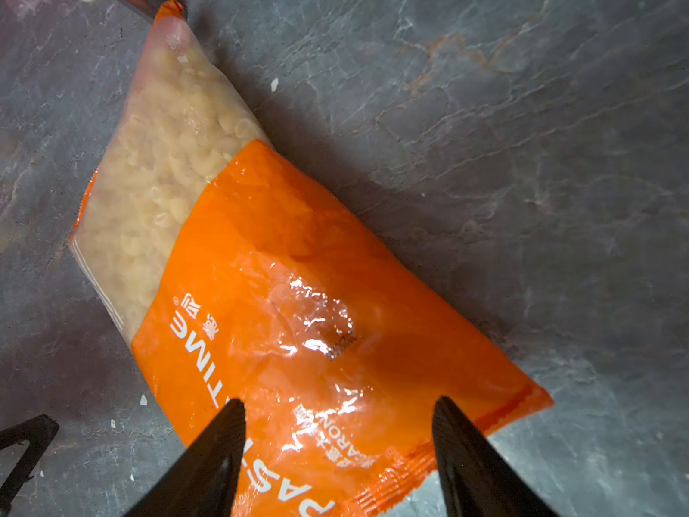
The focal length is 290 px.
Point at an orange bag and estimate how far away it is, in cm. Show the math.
Position in the image: (292, 320)
Endpoints: (171, 252), (421, 482)
Size in pixels = √((421 − 171)² + (482 − 252)²) = 340 px
Real size ≈ 15.3 cm
Distance = focal length × real size ÷ size in pixels = 290 × 15.3 ÷ 340 = 13.1 cm
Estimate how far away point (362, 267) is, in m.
0.121
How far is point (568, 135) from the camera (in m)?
0.119
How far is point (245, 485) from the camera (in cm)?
12.7
